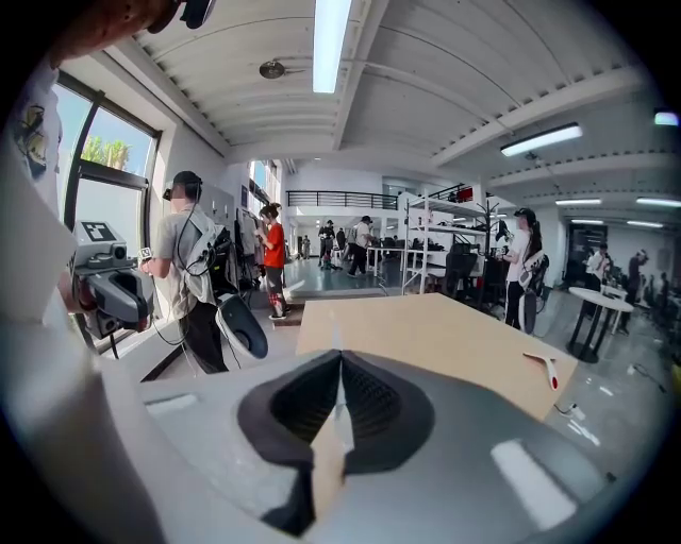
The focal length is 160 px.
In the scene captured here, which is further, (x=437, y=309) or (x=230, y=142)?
(x=230, y=142)

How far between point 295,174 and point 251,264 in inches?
145.04

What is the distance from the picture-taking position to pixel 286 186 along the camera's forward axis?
4883mm

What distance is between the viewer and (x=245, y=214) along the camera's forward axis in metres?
2.61

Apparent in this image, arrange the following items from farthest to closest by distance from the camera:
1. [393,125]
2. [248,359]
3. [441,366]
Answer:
[393,125] → [248,359] → [441,366]

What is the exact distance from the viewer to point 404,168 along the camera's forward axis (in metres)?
2.58

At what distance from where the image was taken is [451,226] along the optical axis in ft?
7.99

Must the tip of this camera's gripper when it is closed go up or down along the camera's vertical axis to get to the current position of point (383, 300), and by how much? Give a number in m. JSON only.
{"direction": "down", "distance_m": 0.153}

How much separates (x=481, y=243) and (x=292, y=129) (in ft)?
14.17

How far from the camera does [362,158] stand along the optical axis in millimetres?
2420

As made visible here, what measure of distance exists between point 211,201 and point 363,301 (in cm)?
190.1

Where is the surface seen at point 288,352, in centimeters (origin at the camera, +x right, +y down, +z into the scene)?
(-59.0, 90.3, 158.5)

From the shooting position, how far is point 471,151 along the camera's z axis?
1.98m

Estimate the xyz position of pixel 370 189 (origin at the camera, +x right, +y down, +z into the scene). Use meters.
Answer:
(0.968, -2.795, 5.186)

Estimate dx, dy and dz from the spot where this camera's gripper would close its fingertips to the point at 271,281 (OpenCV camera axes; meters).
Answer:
(-0.905, 0.092, 1.841)

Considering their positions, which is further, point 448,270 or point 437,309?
point 448,270

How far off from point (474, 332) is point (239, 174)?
4118 millimetres

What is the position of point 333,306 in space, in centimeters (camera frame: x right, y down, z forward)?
(-5.7, 22.3, 95.0)

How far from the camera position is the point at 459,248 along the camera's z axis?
1.87 meters

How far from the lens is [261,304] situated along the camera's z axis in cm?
255.4

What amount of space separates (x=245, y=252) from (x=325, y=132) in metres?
2.41

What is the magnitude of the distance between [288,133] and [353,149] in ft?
3.57

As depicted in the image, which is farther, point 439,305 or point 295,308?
point 295,308

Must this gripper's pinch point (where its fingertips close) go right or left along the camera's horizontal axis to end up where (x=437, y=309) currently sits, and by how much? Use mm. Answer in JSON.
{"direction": "right", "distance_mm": 578}

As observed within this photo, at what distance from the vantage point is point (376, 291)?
2.95 metres

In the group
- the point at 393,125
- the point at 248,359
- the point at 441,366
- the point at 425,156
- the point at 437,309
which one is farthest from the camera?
the point at 425,156

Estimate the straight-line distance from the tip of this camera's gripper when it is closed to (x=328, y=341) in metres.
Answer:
0.56
